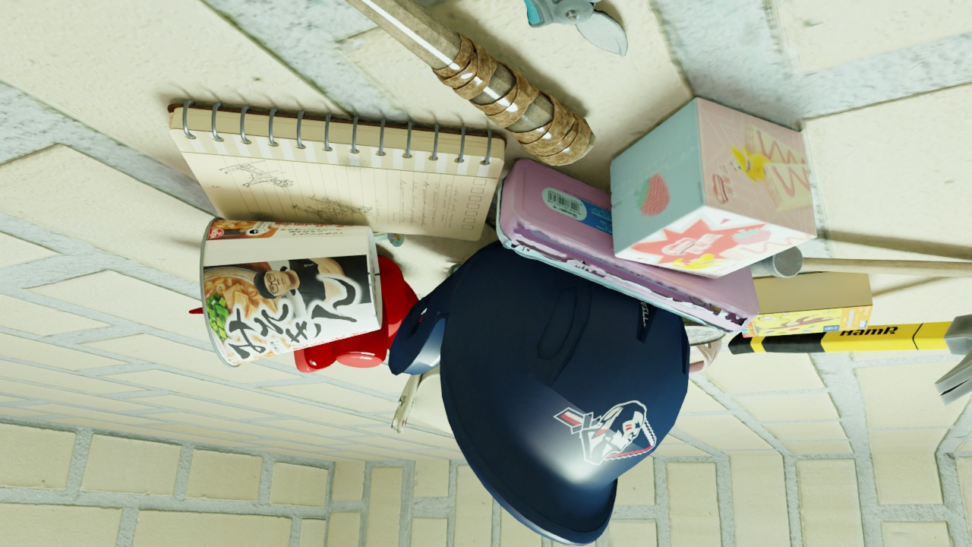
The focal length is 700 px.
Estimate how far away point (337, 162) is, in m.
0.52
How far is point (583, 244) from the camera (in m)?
0.51
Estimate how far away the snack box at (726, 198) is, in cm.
47.1
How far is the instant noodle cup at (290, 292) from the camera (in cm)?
57.3
